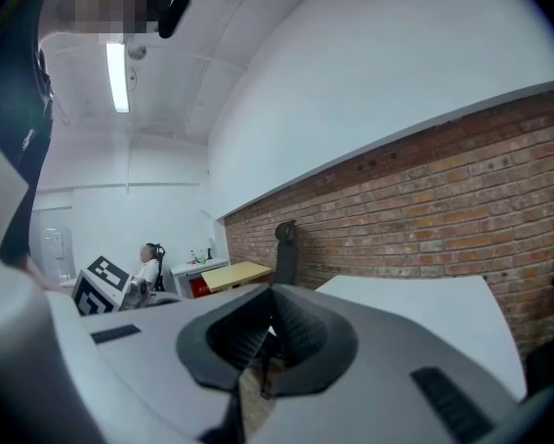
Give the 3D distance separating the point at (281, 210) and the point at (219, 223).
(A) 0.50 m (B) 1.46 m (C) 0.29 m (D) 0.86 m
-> B
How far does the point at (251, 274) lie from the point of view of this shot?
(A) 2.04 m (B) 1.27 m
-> B
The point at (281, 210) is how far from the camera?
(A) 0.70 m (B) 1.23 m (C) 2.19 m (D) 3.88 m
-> B
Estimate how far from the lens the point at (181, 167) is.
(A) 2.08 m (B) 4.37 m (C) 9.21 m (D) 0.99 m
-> A
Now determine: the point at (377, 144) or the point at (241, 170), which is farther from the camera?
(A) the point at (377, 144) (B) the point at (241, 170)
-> B
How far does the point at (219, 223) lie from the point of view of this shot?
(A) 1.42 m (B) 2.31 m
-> B
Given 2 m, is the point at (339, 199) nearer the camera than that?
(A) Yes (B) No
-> A
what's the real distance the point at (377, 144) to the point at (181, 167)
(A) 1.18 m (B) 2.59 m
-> B
